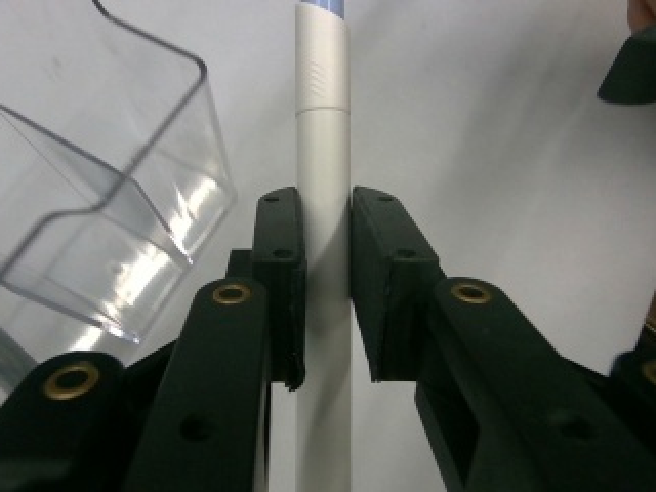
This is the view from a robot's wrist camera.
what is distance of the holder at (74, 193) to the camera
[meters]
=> 0.207
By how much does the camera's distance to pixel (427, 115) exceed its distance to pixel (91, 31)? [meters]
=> 0.090
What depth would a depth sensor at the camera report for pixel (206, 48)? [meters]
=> 0.243
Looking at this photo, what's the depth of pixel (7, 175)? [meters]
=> 0.207
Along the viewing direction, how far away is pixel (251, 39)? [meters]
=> 0.246
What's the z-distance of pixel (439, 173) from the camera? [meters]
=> 0.225
